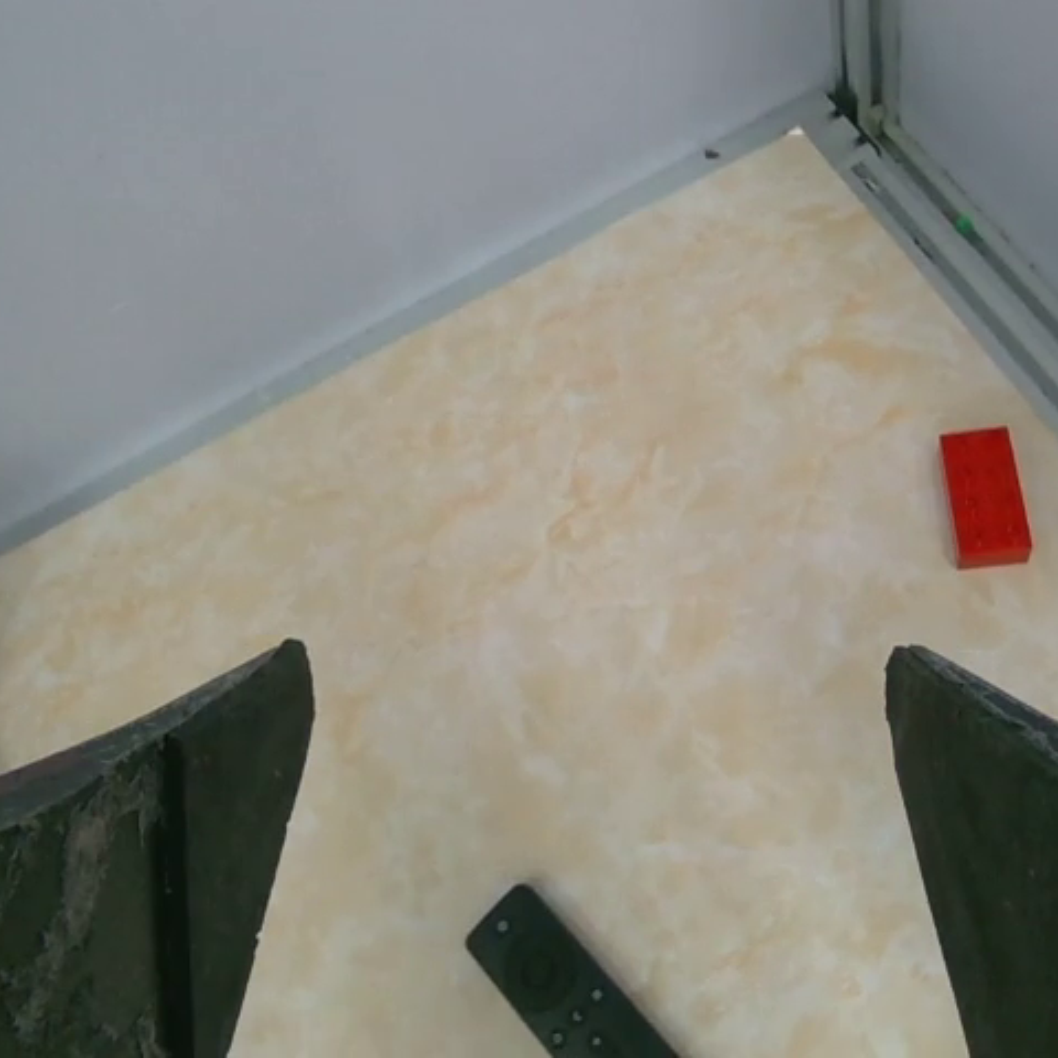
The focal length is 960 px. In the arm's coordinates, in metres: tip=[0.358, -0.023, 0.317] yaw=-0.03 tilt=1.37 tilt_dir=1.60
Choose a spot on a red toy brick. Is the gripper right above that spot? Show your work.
Red toy brick: at (975, 452)
Spot straight below the gripper: (797, 905)
Gap right in the picture ≈ 0.102 m
Gap up in the picture ≈ 0.195 m
Picture right, in the arm's axes = (cos(yaw), sin(yaw)) = (cos(-0.03), sin(-0.03)) = (1.000, -0.030)
Picture up, in the arm's axes = (-sin(yaw), cos(yaw)) = (0.030, 1.000)
Move = gap right × picture right + gap up × picture up = 0.102 × (1.000, -0.030) + 0.195 × (0.030, 1.000) = (0.108, 0.192) m
Target = tip + move = (0.358, -0.023) + (0.108, 0.192) = (0.466, 0.169) m
Distance to move = √(0.108² + 0.192²) = 0.220 m
Lined up (within 0.02 m)? 0.220 ≥ 0.02, so no
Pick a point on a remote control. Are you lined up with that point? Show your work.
Remote control: at (514, 931)
Spot straight below the gripper: (797, 905)
Gap right in the picture ≈ -0.124 m
Gap up in the picture ≈ -0.009 m
Picture right, in the arm's axes = (cos(yaw), sin(yaw)) = (cos(-0.03), sin(-0.03)) = (1.000, -0.030)
Picture up, in the arm's axes = (-sin(yaw), cos(yaw)) = (0.030, 1.000)
Move = gap right × picture right + gap up × picture up = -0.124 × (1.000, -0.030) + (-0.009) × (0.030, 1.000) = (-0.124, -0.005) m
Target = tip + move = (0.358, -0.023) + (-0.124, -0.005) = (0.234, -0.028) m
Distance to move = √((-0.124)² + (-0.005)²) = 0.124 m
Lined up (within 0.02 m)? 0.124 ≥ 0.02, so no
